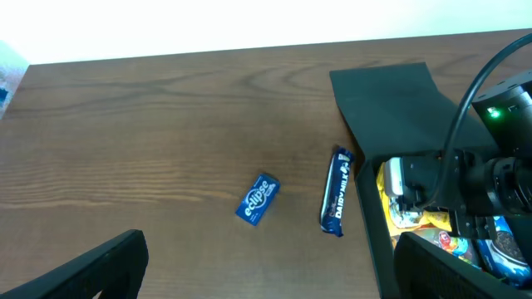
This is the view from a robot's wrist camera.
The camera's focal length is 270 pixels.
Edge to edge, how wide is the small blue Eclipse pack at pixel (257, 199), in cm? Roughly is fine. Maybe 4 cm.
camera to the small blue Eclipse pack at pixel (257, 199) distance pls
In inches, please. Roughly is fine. That's 17 in.
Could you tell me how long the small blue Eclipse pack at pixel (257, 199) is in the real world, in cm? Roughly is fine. Somewhere around 8 cm.
